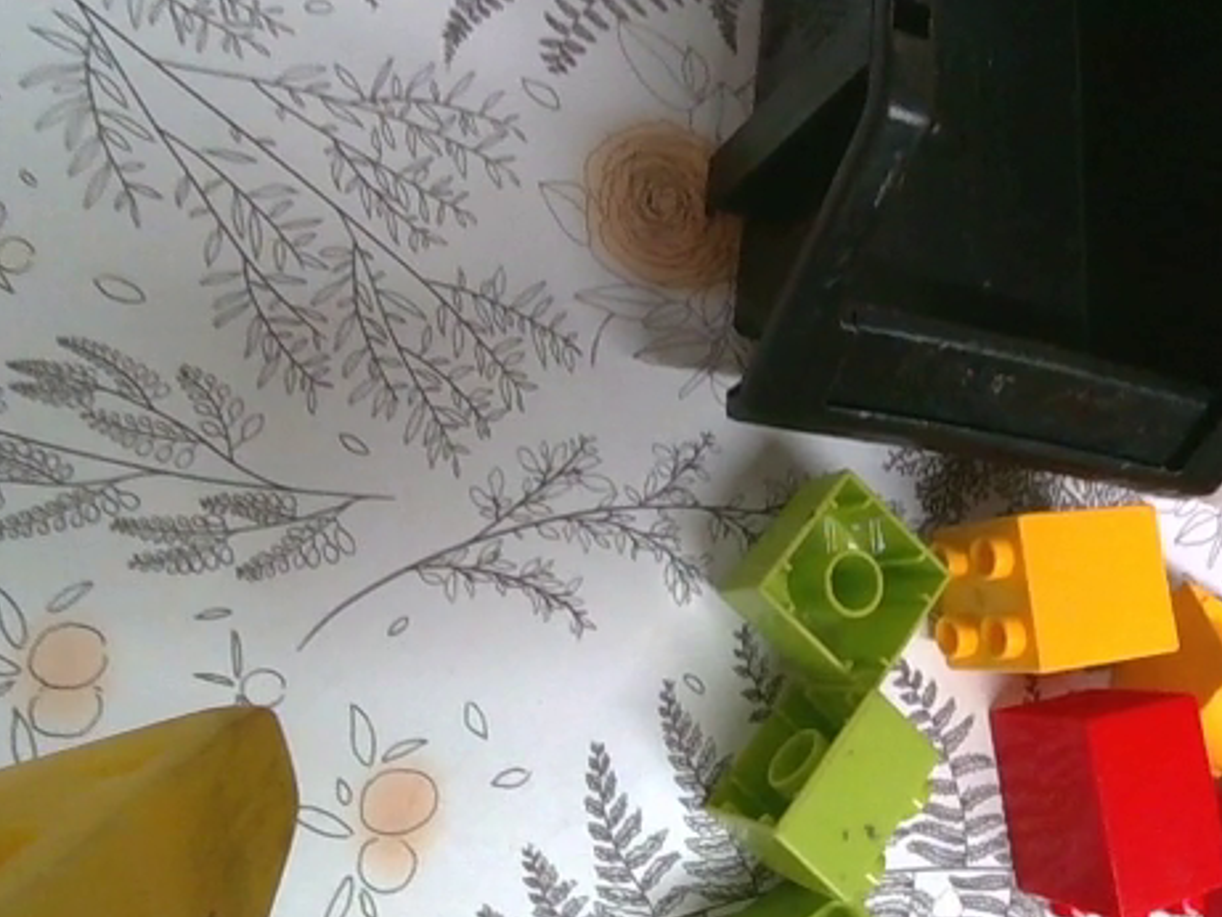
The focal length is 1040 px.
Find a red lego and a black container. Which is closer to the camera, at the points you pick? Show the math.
Red lego: pixel (1111, 812), depth: about 20.3 cm
Black container: pixel (1051, 181), depth: about 27.6 cm
Compare the depths: 20.3 < 27.6
Closer to the camera: red lego
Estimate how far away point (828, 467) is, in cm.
23.0
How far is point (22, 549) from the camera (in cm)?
16.4
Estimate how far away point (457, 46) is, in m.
0.216
